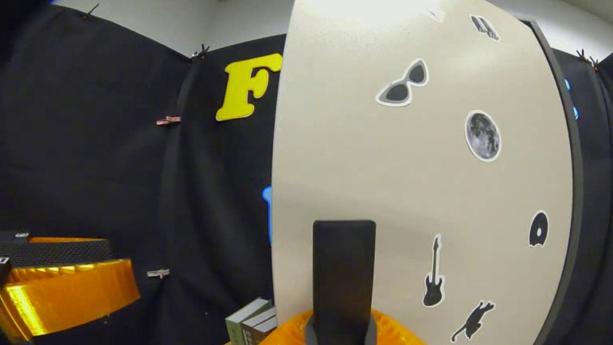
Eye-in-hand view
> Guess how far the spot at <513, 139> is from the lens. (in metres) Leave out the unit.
0.129
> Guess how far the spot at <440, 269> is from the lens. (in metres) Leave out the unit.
0.130
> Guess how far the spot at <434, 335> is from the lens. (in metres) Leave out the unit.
0.123
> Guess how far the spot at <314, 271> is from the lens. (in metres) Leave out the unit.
0.124
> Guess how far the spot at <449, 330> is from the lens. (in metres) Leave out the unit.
0.122
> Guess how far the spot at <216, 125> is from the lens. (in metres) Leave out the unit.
0.987
